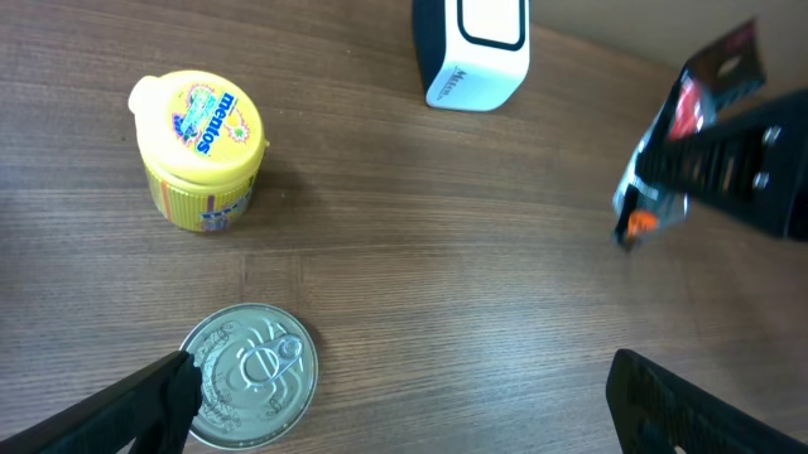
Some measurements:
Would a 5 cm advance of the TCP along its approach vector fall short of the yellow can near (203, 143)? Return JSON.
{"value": true}

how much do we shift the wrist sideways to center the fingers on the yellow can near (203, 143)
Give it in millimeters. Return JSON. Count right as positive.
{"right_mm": -88}

